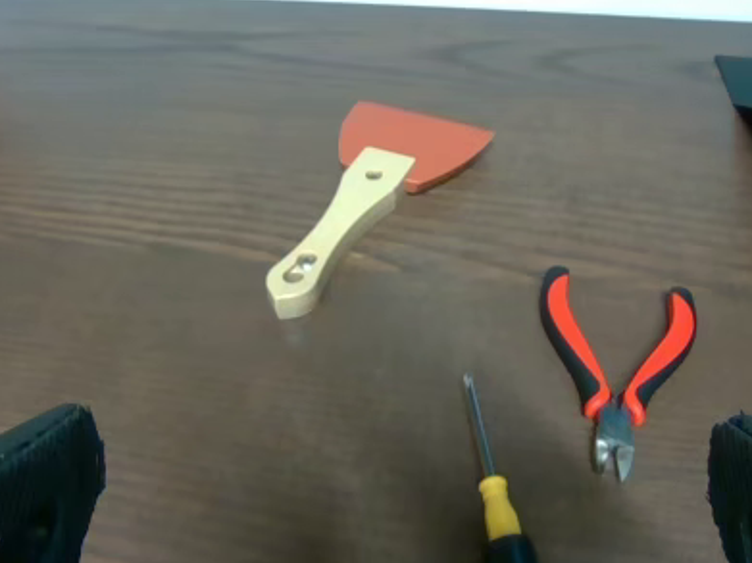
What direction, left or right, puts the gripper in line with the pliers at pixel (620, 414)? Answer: right
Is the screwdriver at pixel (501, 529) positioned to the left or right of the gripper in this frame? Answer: right
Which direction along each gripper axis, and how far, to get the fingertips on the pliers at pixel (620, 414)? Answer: 8.7 centimeters right / 10.8 centimeters down / 12.3 centimeters forward
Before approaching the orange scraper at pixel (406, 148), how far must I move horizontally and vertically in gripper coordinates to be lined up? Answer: 0.1 centimeters left / 5.6 centimeters down
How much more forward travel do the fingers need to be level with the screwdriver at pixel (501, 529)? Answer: around 7.7 centimeters
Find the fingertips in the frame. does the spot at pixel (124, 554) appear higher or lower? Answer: lower
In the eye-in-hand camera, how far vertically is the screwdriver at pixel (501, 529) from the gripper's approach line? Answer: 11.8 centimeters down
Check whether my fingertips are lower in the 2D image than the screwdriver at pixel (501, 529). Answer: no
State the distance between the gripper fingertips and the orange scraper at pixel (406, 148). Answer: around 30.2 centimeters
